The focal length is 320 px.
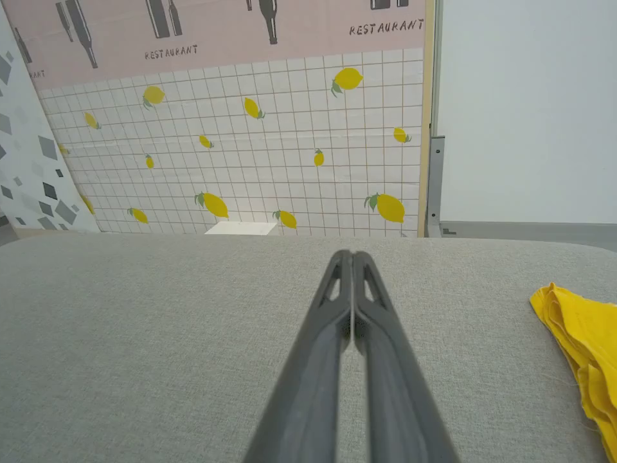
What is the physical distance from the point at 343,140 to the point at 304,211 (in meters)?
0.258

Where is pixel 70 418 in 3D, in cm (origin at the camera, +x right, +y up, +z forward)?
(-18.1, -14.3, 25.3)

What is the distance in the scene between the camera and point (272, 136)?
0.930m

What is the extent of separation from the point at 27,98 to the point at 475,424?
1.534 meters

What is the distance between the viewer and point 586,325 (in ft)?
0.749

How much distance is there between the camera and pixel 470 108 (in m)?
0.878

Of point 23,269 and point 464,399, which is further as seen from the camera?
point 23,269

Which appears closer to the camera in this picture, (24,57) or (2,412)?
(2,412)

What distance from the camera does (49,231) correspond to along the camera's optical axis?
58.04 inches

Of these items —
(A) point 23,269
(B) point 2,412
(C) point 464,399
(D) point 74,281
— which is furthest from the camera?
(A) point 23,269

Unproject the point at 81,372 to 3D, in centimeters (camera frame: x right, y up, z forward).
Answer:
(-19.6, -12.3, 29.0)

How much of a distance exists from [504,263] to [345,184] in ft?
2.000

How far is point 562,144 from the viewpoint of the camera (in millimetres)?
842

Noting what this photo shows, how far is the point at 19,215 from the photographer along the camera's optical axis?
1.480 meters

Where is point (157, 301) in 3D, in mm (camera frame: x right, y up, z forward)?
(-165, -77, 366)

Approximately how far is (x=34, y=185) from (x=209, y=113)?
0.913 metres

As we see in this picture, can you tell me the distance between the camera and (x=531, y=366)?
0.229 meters

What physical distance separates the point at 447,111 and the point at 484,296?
76.6 centimetres

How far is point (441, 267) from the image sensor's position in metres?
0.363

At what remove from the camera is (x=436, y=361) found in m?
0.246

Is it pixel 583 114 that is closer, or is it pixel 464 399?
pixel 464 399

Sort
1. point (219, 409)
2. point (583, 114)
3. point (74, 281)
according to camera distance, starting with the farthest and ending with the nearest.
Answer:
point (583, 114) → point (74, 281) → point (219, 409)

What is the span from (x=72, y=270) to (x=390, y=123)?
0.725 metres
